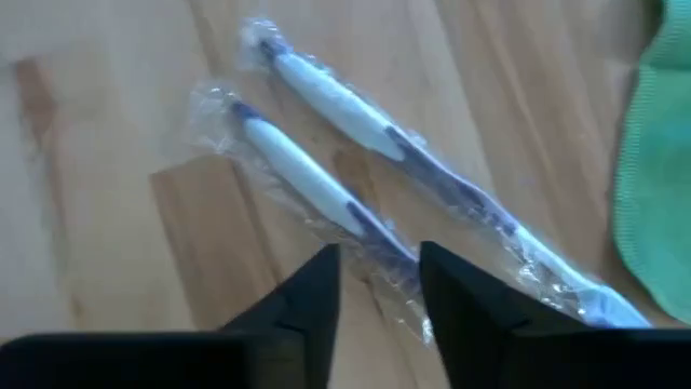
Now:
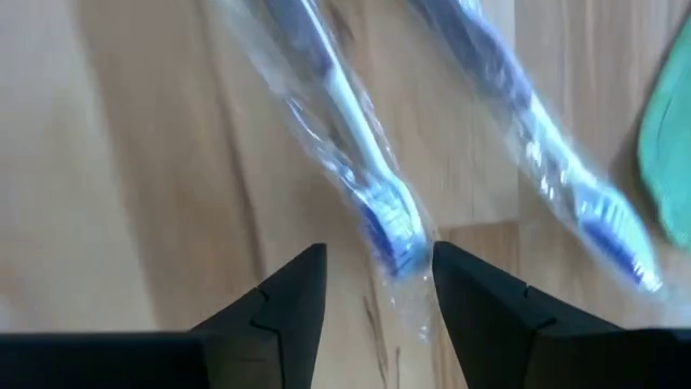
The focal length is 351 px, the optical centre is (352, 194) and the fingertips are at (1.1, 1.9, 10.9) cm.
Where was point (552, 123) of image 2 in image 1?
[539, 242]
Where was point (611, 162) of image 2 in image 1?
[599, 265]
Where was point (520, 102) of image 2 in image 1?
[507, 230]
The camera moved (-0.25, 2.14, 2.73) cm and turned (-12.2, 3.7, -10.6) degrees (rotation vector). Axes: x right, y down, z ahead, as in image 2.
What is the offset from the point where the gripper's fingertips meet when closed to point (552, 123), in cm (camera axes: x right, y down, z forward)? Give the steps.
Match in image 1: (539, 242)
Lens distortion: small
With the camera's turn undone = (539, 242) rotated by (12.2, -3.7, 10.6) degrees = (504, 197)
Disparity in y = 197 - 123 = 74 px
Pixels from centre = 197 - 194 = 3 px
Depth = (focal length * move down - pixels from centre * move ahead) / disparity = (351 * 2.14 - 3 * 2.73) / 74 = (751.14 - 8.19) / 74 = 742.95 / 74 = 10.0 cm
Right of the camera = (x - centre x) * depth / focal length = (552 - 352) * 10.0 / 351 = 5.7 cm
Down from the camera = (y - centre y) * depth / focal length = (123 - 194) * 10.0 / 351 = -2.0 cm
Offset = (right, down, depth) - fingertips = (5.7, -2.0, 10.0) - (1.1, 1.9, 10.9) = (4.6, -3.9, -0.9) cm
Is that point where the fingertips would close? no
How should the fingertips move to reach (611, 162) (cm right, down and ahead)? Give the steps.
Match in image 1: (599, 265)
Lens distortion: small
With the camera's turn undone = (599, 265) rotated by (12.2, -3.7, 10.6) degrees = (550, 227)
Disparity in y = 227 - 162 = 65 px
Pixels from centre = 227 - 194 = 33 px
Depth = (focal length * move down - pixels from centre * move ahead) / disparity = (351 * 2.14 - 33 * 2.73) / 65 = (751.14 - 90.09) / 65 = 661.05 / 65 = 10.2 cm
Right of the camera = (x - centre x) * depth / focal length = (611 - 352) * 10.2 / 351 = 7.5 cm
Down from the camera = (y - centre y) * depth / focal length = (162 - 194) * 10.2 / 351 = -0.9 cm
Offset = (right, down, depth) - fingertips = (7.5, -0.9, 10.2) - (1.1, 1.9, 10.9) = (6.4, -2.8, -0.7) cm
Is that point where the fingertips would close? no
